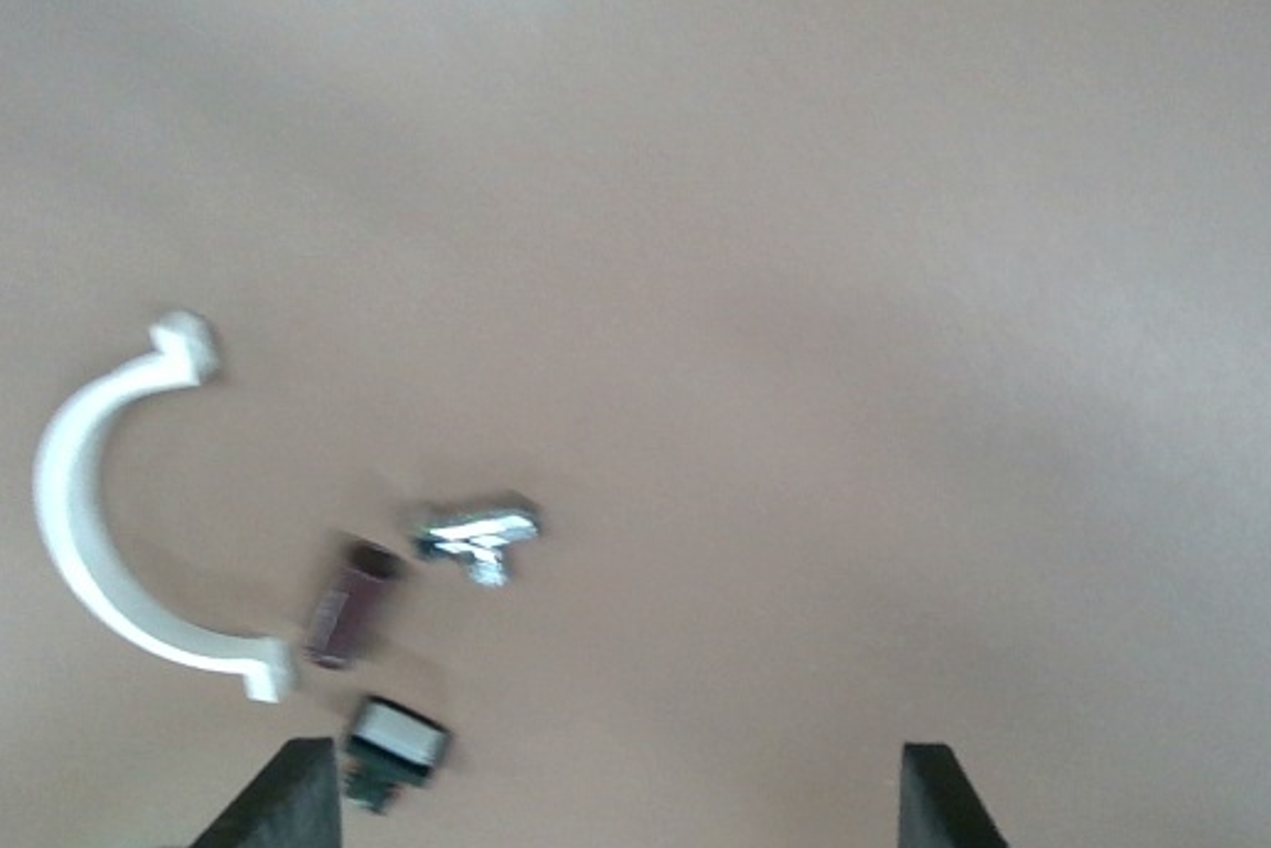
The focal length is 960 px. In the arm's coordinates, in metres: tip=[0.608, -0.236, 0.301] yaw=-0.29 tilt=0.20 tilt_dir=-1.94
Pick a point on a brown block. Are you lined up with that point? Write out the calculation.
Brown block: at (347, 600)
Spot straight below the gripper: (665, 388)
Gap right in the picture ~ -0.158 m
Gap up in the picture ~ -0.099 m
Picture right, in the arm's axes = (cos(yaw), sin(yaw)) = (cos(-0.29), sin(-0.29)) = (0.958, -0.286)
Picture up, in the arm's axes = (-sin(yaw), cos(yaw)) = (0.286, 0.958)
Move = gap right * picture right + gap up * picture up = -0.158 * (0.958, -0.286) + (-0.099) * (0.286, 0.958) = (-0.180, -0.050) m
Target = tip + move = (0.608, -0.236) + (-0.180, -0.050) = (0.428, -0.286) m
Distance to move = sqrt((-0.180)**2 + (-0.050)**2) = 0.187 m
Lined up (within 0.02 m)? 0.187 >= 0.02, so no
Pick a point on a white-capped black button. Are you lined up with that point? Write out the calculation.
White-capped black button: at (397, 743)
Spot straight below the gripper: (665, 388)
Gap right in the picture ~ -0.144 m
Gap up in the picture ~ -0.183 m
Picture right, in the arm's axes = (cos(yaw), sin(yaw)) = (cos(-0.29), sin(-0.29)) = (0.958, -0.286)
Picture up, in the arm's axes = (-sin(yaw), cos(yaw)) = (0.286, 0.958)
Move = gap right * picture right + gap up * picture up = -0.144 * (0.958, -0.286) + (-0.183) * (0.286, 0.958) = (-0.190, -0.134) m
Target = tip + move = (0.608, -0.236) + (-0.190, -0.134) = (0.418, -0.370) m
Distance to move = sqrt((-0.190)**2 + (-0.134)**2) = 0.232 m
Lined up (within 0.02 m)? 0.232 >= 0.02, so no
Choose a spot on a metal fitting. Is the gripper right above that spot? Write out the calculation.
Metal fitting: at (480, 537)
Spot straight below the gripper: (665, 388)
Gap right in the picture ~ -0.091 m
Gap up in the picture ~ -0.070 m
Picture right, in the arm's axes = (cos(yaw), sin(yaw)) = (cos(-0.29), sin(-0.29)) = (0.958, -0.286)
Picture up, in the arm's axes = (-sin(yaw), cos(yaw)) = (0.286, 0.958)
Move = gap right * picture right + gap up * picture up = -0.091 * (0.958, -0.286) + (-0.070) * (0.286, 0.958) = (-0.107, -0.041) m
Target = tip + move = (0.608, -0.236) + (-0.107, -0.041) = (0.501, -0.277) m
Distance to move = sqrt((-0.107)**2 + (-0.041)**2) = 0.115 m
Lined up (within 0.02 m)? 0.115 >= 0.02, so no
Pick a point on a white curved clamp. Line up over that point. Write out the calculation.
White curved clamp: at (70, 492)
Spot straight below the gripper: (665, 388)
Gap right in the picture ~ -0.294 m
Gap up in the picture ~ -0.045 m
Picture right, in the arm's axes = (cos(yaw), sin(yaw)) = (cos(-0.29), sin(-0.29)) = (0.958, -0.286)
Picture up, in the arm's axes = (-sin(yaw), cos(yaw)) = (0.286, 0.958)
Move = gap right * picture right + gap up * picture up = -0.294 * (0.958, -0.286) + (-0.045) * (0.286, 0.958) = (-0.295, 0.041) m
Target = tip + move = (0.608, -0.236) + (-0.295, 0.041) = (0.313, -0.195) m
Distance to move = sqrt((-0.295)**2 + 0.041**2) = 0.298 m
Lined up before the move (within 0.02 m)? 0.298 >= 0.02, so no
